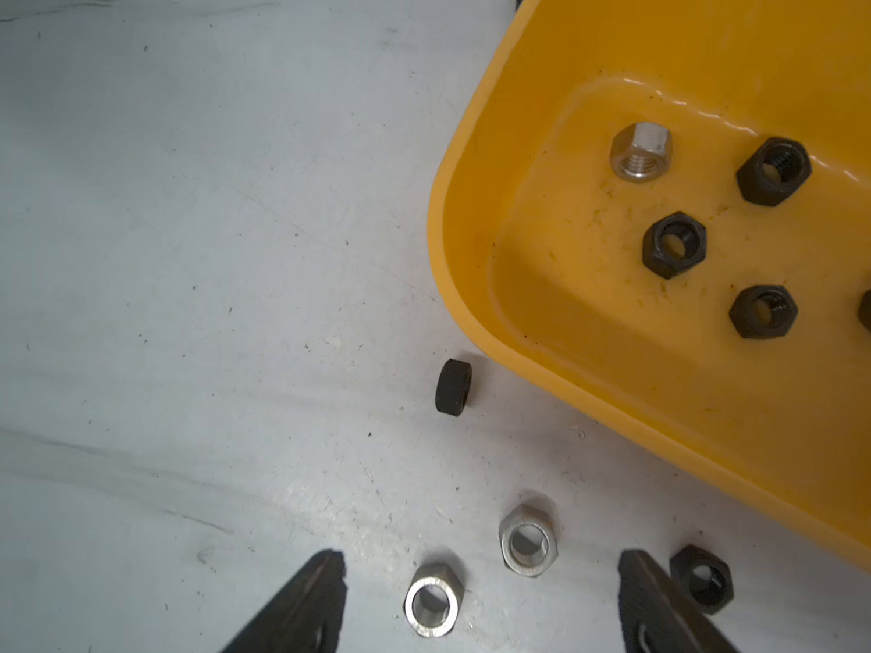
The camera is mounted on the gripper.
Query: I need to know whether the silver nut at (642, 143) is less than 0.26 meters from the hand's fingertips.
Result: Yes
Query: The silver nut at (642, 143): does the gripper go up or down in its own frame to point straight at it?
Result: Up
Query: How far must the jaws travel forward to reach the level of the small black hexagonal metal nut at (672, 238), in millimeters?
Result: 123 millimeters
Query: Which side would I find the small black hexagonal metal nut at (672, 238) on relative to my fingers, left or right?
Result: Right
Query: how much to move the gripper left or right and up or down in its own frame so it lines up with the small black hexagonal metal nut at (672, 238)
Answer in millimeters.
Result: Right 88 millimeters; up 50 millimeters
